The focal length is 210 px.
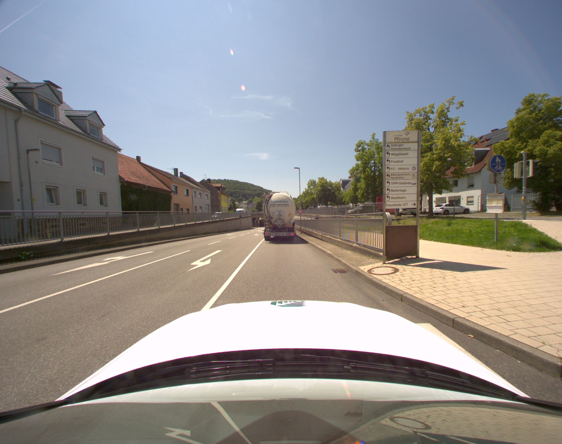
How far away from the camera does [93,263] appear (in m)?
7.90

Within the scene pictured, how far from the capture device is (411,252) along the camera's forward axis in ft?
19.8

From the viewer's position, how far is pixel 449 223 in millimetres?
11810

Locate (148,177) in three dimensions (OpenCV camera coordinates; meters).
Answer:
(-19.12, -6.01, 29.44)

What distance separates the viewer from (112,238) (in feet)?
38.7

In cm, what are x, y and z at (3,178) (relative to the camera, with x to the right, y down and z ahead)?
(-1592, -237, 1190)

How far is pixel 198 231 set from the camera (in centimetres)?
2471

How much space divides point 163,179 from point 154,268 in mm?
29865

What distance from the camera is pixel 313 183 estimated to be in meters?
55.3

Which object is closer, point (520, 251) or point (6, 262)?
point (520, 251)

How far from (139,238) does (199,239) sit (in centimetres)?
557

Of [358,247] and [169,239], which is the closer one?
[358,247]

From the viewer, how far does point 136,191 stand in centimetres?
2325

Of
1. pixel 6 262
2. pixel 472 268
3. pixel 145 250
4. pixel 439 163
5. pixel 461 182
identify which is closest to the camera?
pixel 472 268

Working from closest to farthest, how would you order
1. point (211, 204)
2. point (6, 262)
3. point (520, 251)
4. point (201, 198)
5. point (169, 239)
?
point (520, 251), point (6, 262), point (169, 239), point (201, 198), point (211, 204)

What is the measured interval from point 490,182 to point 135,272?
128 ft

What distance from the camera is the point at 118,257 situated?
30.5 feet

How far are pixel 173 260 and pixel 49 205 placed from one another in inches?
522

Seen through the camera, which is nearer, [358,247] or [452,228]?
[358,247]

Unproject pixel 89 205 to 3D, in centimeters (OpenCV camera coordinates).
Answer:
(-1624, -122, 1746)

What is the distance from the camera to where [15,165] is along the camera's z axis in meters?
12.4

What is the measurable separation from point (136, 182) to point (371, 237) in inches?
1021

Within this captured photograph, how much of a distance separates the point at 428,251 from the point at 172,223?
19082 millimetres
